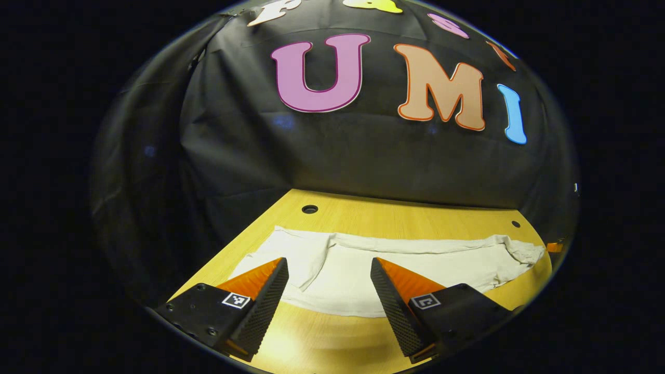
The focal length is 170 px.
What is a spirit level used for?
It is used to check whether a surface is perfectly horizontal or vertical.
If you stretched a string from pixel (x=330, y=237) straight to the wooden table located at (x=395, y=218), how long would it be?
approximately 22.5 cm
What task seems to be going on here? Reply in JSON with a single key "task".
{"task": "handling a piece of pale fabric on a table with a gripper, possibly to fold it"}
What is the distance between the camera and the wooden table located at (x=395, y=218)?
approximately 48.4 cm
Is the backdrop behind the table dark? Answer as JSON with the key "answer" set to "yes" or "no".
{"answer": "yes"}
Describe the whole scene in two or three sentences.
A wide fisheye view shows a light wooden table with a pale piece of fabric lying across it, and two black and orange gripper fingers reaching in from the bottom. Behind the table hangs a dark cloth backdrop decorated with large colorful letters, including a purple U, a brown M and a blue I.
